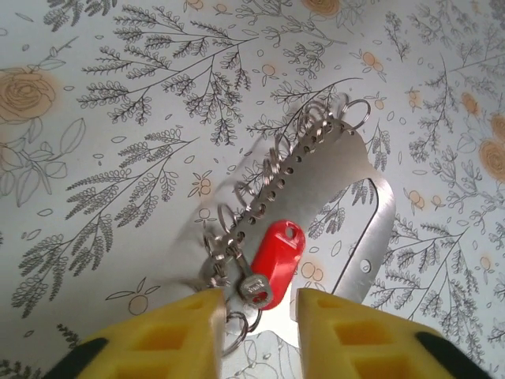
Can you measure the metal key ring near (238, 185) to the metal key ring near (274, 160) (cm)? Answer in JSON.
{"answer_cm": 2.9}
